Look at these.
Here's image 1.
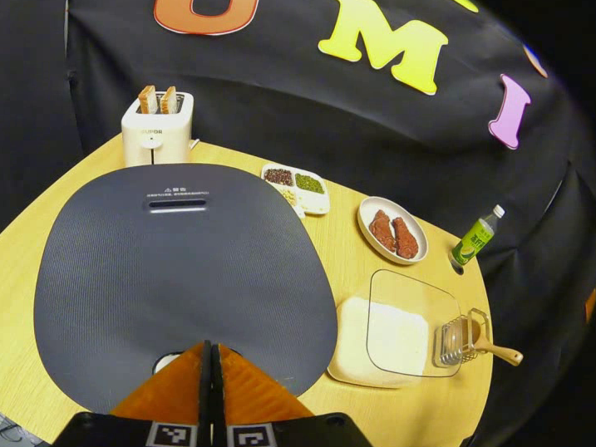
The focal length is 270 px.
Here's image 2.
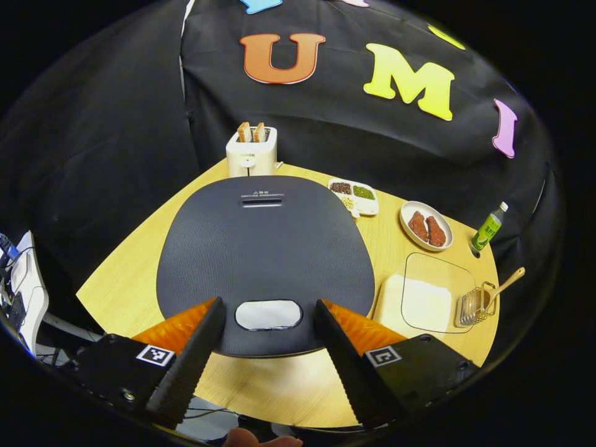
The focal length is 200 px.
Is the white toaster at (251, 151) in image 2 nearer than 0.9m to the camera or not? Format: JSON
{"result": true}
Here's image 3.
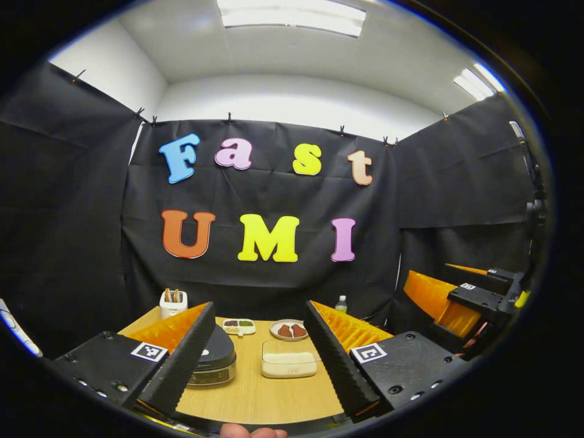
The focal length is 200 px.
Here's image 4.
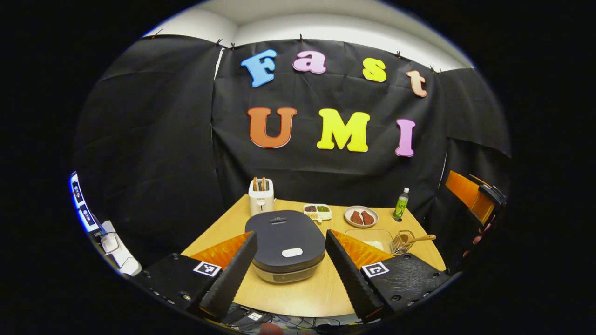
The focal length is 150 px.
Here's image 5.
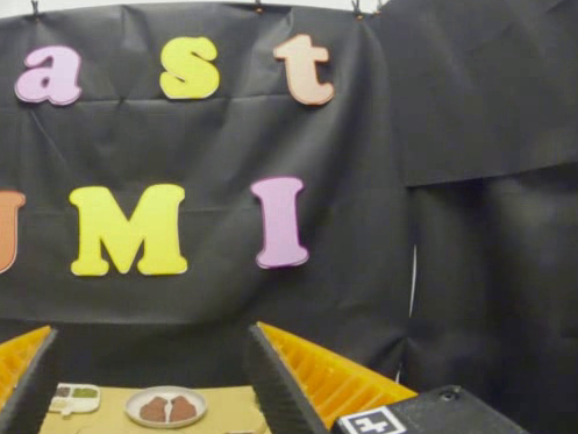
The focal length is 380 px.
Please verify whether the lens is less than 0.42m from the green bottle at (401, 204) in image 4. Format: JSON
{"result": false}
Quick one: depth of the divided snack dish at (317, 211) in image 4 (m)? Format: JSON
{"result_m": 0.732}
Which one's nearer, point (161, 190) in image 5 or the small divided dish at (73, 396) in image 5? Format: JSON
{"result": "small divided dish at (73, 396) in image 5"}
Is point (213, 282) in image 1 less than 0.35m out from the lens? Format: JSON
{"result": true}
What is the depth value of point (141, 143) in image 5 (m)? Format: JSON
{"result_m": 1.062}
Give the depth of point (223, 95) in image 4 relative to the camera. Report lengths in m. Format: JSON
{"result_m": 0.823}
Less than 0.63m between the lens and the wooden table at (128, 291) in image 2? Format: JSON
{"result": true}
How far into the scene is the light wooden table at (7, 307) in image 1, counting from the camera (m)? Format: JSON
{"result_m": 0.171}
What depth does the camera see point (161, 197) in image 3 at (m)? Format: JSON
{"result_m": 0.935}
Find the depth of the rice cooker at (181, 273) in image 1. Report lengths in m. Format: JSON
{"result_m": 0.148}
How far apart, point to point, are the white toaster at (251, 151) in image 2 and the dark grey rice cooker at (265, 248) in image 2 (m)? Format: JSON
{"result_m": 0.302}
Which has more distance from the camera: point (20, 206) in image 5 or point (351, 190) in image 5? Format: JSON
{"result": "point (351, 190) in image 5"}
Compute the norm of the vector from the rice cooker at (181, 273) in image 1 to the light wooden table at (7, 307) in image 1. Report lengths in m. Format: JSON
{"result_m": 0.316}
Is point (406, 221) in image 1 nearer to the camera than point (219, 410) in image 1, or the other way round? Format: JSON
{"result": "point (219, 410) in image 1"}
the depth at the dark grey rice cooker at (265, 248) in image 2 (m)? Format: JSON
{"result_m": 0.179}
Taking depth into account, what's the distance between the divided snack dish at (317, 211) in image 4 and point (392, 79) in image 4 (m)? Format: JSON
{"result_m": 1.090}
